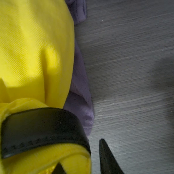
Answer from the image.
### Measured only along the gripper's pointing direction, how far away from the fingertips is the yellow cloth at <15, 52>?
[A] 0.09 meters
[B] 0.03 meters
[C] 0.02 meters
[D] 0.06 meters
B

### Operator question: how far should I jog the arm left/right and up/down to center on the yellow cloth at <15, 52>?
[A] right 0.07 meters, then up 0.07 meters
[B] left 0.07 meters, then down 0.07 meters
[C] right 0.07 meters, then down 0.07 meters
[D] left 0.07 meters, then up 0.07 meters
D

